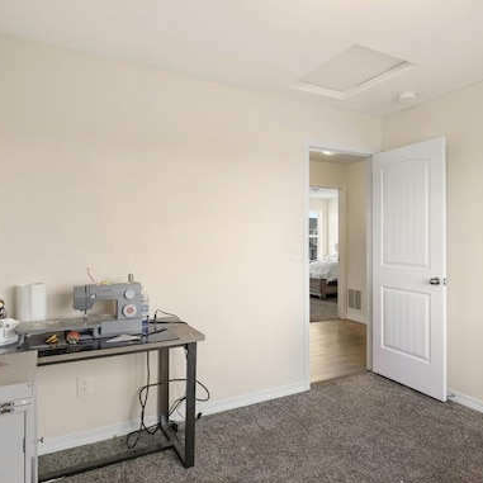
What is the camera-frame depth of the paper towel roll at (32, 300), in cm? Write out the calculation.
Edge pixels: (31, 283), (31, 321)
Physical size across the line of sight ≈ 21.7 cm
Apparent size = 321 - 283 = 38 px
Focal length ≈ 380 px
Depth = focal length · physical size / apparent size = 380 · 21.7 / 38 = 217.0 cm
